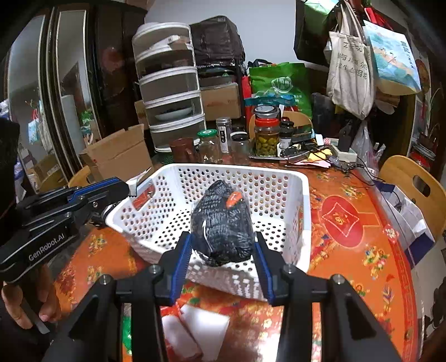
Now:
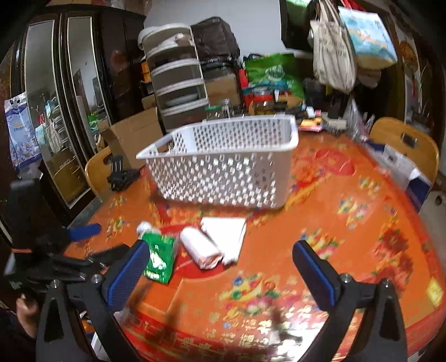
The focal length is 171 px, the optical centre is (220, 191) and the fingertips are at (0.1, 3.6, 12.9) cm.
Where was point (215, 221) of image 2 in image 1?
[195, 312]
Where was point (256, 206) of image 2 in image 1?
[244, 296]
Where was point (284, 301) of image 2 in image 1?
out of view
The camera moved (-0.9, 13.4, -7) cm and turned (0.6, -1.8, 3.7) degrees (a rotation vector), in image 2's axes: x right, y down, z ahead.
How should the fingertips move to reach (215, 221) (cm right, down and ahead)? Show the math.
Same point in image 1: (195, 312)
Lens distortion: too large to triangulate
Depth by eye ≈ 26.8 cm
Right of the camera = (x − centre x) × depth ÷ focal length = (215 − 220) × 26.8 ÷ 171 = -0.8 cm
Down from the camera = (y − centre y) × depth ÷ focal length = (221 − 191) × 26.8 ÷ 171 = 4.7 cm
From the fingertips = (right, down, depth) − fingertips = (-0.8, 4.7, 26.8) − (0.1, 3.6, 12.9) = (-0.9, 1.1, 13.9) cm
Is that point where the fingertips would close? no
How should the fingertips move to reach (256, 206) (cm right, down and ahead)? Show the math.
Same point in image 1: (244, 296)
Lens distortion: too large to triangulate
Depth by eye ≈ 29.2 cm
Right of the camera ≈ 6.3 cm
Down from the camera ≈ 2.6 cm
From the fingertips = (right, down, depth) − fingertips = (6.3, 2.6, 29.2) − (0.1, 3.6, 12.9) = (6.2, -1.0, 16.3) cm
Is that point where the fingertips would close? no
